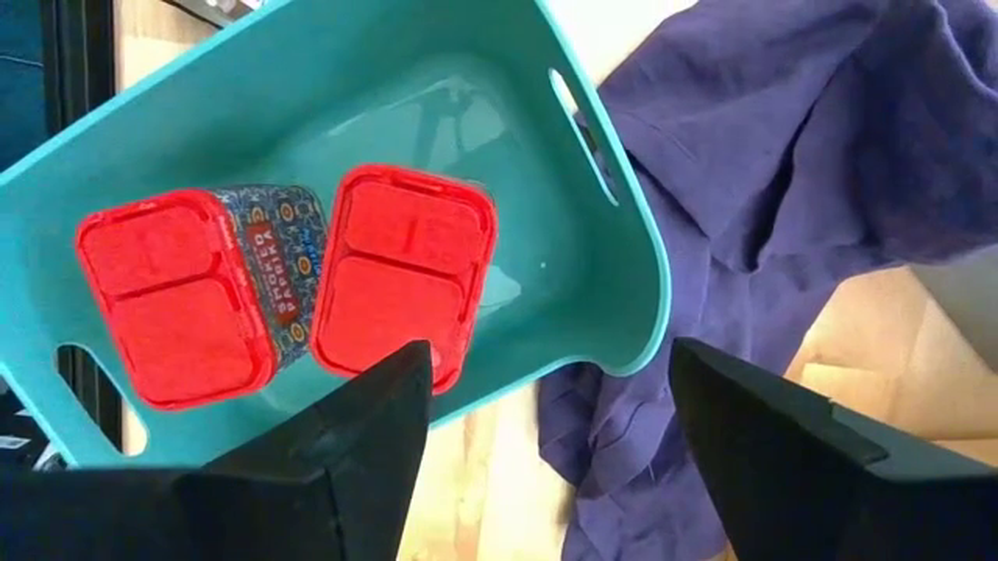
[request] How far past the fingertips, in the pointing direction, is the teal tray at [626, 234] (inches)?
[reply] 2.7 inches
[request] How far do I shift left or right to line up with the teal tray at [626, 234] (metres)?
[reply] Right 0.032 metres
